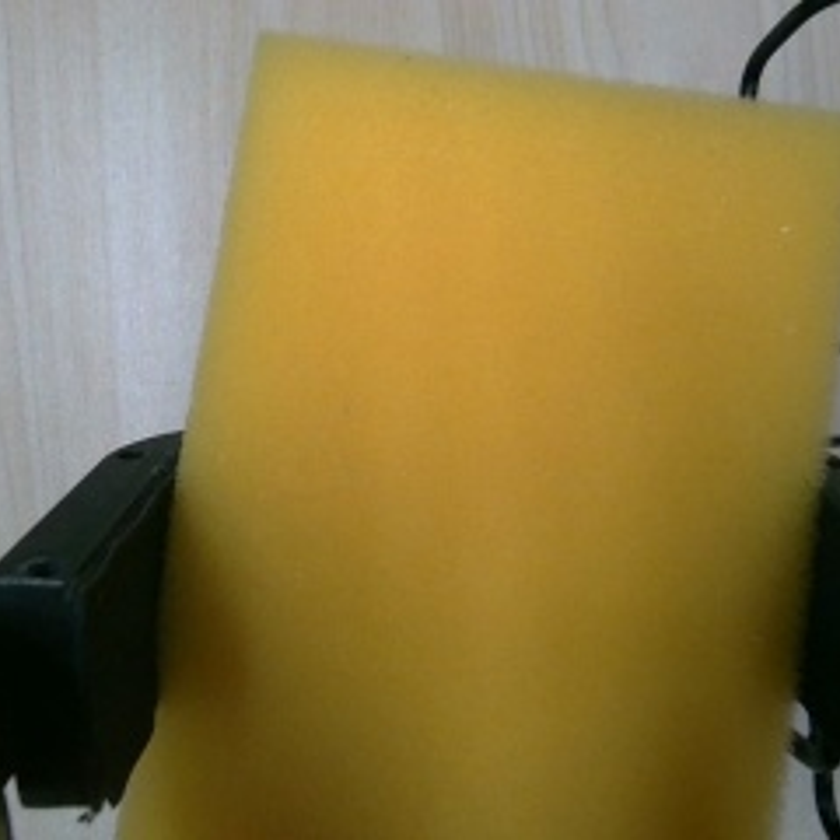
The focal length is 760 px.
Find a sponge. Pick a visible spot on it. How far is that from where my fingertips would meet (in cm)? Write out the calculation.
Where the fingertips would meet: at (450, 463), depth ≈ 11.2 cm
Sponge: at (505, 435), depth ≈ 7.5 cm
Ahead = object depth − fingertip depth = 7.5 − 11.2 = -3.7 cm
Right of the fingertips ≈ 0.2 cm
Down from the fingertips ≈ -0.5 cm
Distance = √(ahead² + right² + down²) = √((-3.7)² + 0.2² + (-0.5)²) = 3.7 cm
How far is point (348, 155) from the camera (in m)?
0.075
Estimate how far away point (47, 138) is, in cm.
18.0
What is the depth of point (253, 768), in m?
0.079
